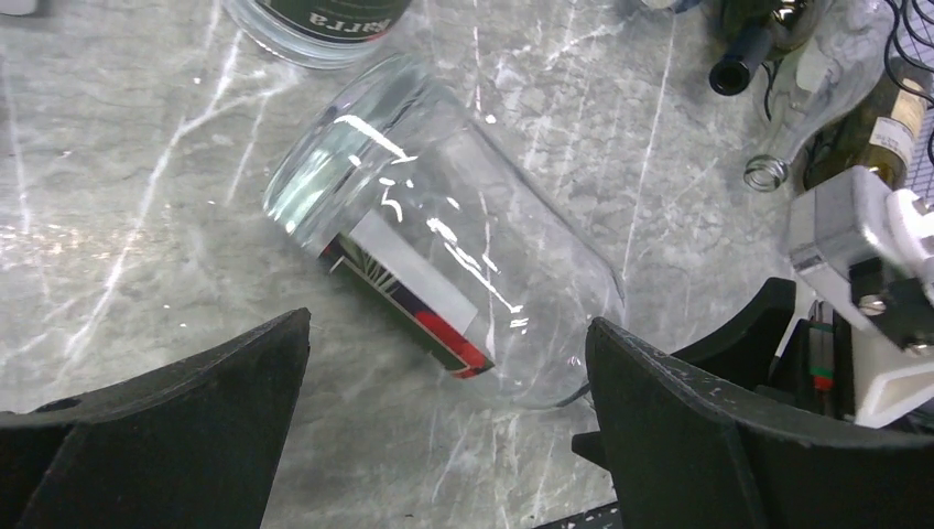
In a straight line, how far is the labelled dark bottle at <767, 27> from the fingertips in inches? 15.5 inches.
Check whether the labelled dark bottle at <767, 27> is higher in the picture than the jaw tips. Yes.
